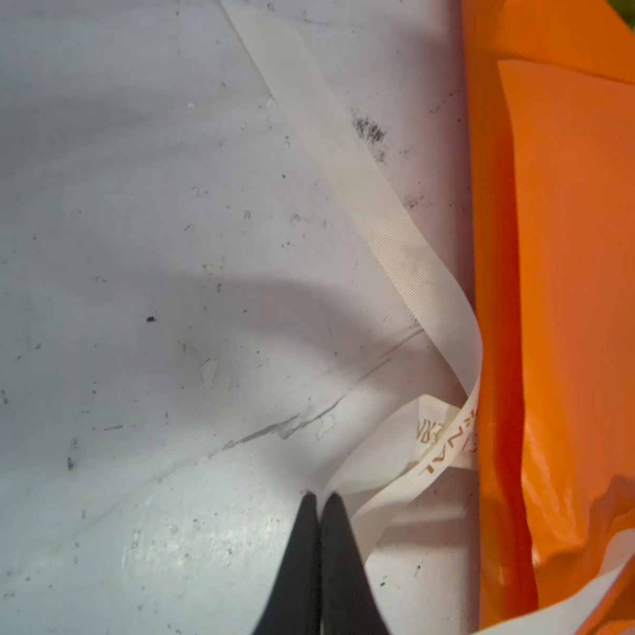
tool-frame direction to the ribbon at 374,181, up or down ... Up.
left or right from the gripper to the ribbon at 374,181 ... Right.
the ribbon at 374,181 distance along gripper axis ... 11 centimeters.
